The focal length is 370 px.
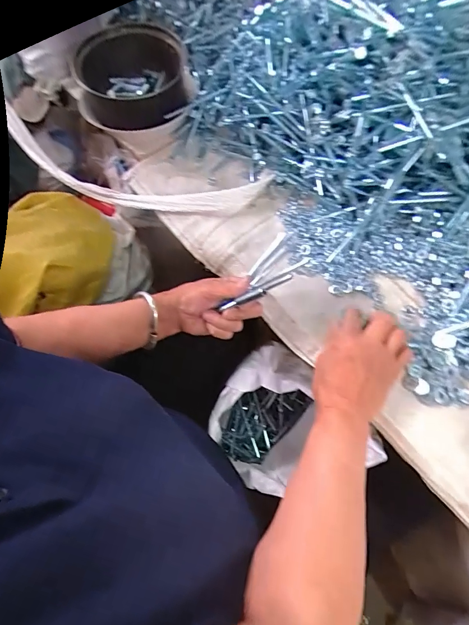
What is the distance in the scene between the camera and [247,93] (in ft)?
1.771

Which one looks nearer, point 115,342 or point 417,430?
point 417,430

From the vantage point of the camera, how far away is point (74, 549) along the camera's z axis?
0.660 ft

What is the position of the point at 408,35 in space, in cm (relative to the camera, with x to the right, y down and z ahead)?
(19.8, -31.5, 42.0)

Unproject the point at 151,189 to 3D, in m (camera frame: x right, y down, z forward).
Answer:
(-0.134, -0.198, 0.595)

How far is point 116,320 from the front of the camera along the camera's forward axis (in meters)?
0.467

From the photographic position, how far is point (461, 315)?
18.18 inches

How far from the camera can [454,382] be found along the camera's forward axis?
438 mm

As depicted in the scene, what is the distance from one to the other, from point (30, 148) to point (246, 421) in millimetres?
694

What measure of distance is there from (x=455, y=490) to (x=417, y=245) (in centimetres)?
30.8

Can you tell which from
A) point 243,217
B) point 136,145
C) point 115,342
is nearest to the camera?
point 115,342

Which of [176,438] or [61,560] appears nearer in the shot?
[61,560]

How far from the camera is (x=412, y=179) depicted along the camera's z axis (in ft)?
1.801

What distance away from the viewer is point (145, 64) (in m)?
0.621

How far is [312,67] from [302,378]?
1.427ft

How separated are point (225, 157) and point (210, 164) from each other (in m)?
0.027

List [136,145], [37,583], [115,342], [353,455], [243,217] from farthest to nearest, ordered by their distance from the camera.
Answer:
1. [136,145]
2. [243,217]
3. [115,342]
4. [353,455]
5. [37,583]

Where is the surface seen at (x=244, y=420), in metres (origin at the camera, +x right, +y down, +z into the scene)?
(0.022, 0.238, 0.815)

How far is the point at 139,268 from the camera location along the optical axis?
736 mm

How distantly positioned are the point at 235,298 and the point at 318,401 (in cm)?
15.5

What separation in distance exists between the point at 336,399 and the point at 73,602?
0.298m

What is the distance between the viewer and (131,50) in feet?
1.998

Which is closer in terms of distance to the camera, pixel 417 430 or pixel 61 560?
pixel 61 560
